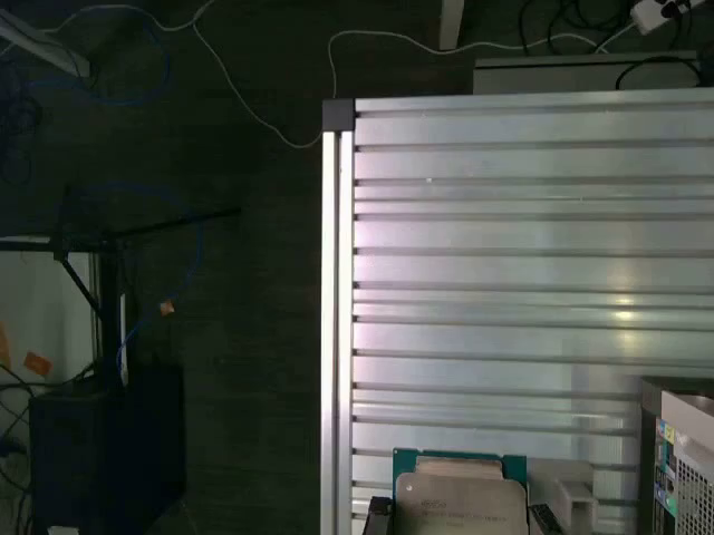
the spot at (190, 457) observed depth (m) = 1.02
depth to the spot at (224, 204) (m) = 1.06
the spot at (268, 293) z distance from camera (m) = 1.03
